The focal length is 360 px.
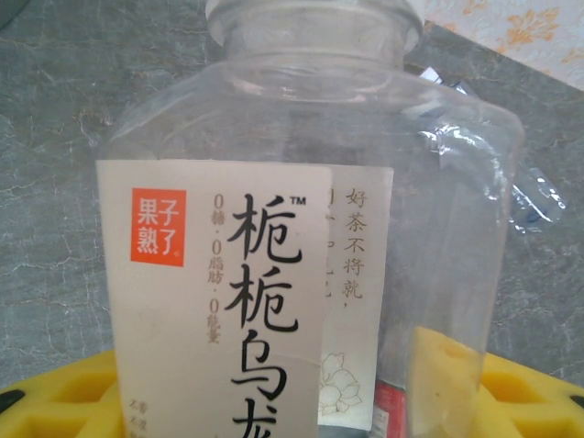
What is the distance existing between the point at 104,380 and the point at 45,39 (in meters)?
0.290

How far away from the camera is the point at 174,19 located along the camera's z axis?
0.969 feet

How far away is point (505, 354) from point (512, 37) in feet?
1.116

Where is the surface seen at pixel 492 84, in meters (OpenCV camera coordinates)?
(0.226, -0.151, 0.405)

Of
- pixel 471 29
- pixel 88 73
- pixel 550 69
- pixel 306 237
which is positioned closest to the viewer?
pixel 306 237

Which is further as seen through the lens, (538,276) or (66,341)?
(538,276)

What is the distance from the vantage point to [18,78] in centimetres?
24.9

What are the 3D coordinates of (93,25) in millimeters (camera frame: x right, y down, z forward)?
(-152, -149, 273)

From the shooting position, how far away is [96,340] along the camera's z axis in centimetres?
23.5

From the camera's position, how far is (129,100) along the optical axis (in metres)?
0.271

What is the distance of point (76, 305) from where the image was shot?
0.769ft

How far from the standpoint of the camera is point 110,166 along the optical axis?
5.5 centimetres

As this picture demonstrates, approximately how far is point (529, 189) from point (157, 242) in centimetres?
37.4

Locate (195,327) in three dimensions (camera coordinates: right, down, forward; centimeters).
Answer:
(-1.4, 1.6, 5.4)

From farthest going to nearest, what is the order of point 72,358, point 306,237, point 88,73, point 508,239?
point 508,239, point 88,73, point 72,358, point 306,237

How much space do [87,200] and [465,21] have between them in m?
0.416

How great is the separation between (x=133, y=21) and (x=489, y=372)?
12.93 inches

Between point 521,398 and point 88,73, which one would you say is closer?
point 521,398

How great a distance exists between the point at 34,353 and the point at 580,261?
51.1cm

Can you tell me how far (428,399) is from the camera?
0.061m

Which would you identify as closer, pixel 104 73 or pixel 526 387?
pixel 526 387

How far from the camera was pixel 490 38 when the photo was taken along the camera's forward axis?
408 millimetres

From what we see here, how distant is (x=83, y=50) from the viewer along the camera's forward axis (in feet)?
0.875
